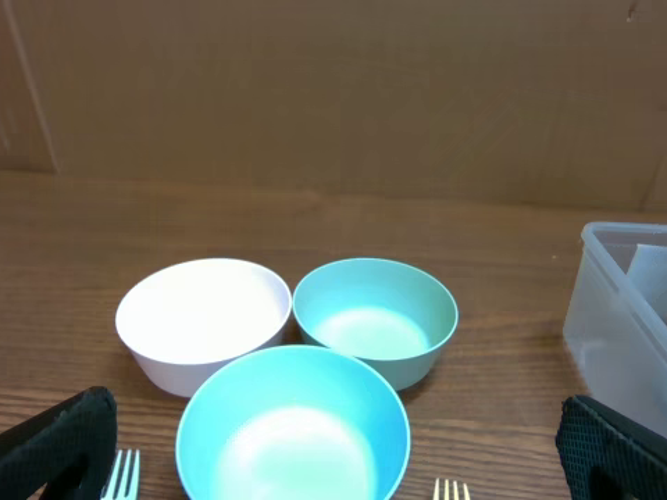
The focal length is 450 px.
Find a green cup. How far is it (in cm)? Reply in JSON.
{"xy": [375, 310], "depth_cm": 38.6}
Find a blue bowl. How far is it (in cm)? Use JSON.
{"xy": [292, 432], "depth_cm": 27.8}
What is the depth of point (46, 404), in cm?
29.5
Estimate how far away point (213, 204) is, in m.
0.575
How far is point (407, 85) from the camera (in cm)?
54.5
